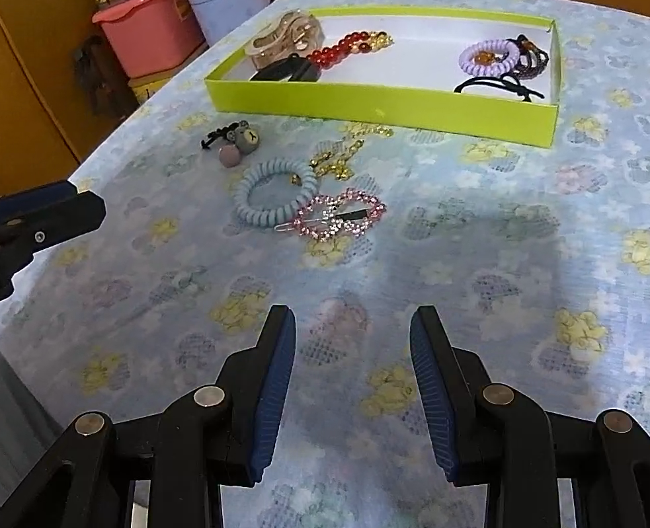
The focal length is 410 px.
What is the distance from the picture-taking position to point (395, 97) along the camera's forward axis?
24.5cm

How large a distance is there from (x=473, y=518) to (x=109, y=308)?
0.223 m

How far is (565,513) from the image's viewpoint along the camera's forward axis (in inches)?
4.54

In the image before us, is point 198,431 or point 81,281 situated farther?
point 81,281

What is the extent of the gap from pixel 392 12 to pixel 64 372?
1.316 feet

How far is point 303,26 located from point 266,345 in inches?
13.43

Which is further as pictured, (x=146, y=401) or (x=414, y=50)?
(x=414, y=50)

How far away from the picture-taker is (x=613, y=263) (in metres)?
0.168

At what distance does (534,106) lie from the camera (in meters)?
0.204

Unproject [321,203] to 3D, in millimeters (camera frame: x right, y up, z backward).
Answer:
(-2, 35, -238)

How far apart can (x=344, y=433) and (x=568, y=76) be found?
0.311 meters

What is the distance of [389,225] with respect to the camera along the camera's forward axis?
0.711ft

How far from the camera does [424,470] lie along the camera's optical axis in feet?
0.465

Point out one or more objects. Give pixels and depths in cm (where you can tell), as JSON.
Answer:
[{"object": "pink rhinestone clip", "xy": [343, 217], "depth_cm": 22.8}, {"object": "bear hair tie", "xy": [237, 143]}, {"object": "lime-green tray", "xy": [379, 104], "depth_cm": 25.5}, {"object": "light-blue spiral tie", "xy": [275, 193]}]

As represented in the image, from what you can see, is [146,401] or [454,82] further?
[454,82]

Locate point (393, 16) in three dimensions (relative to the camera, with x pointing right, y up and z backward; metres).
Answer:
(0.064, 0.237, -0.334)

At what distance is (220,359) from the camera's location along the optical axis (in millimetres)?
192

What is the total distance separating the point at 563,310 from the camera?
164 mm
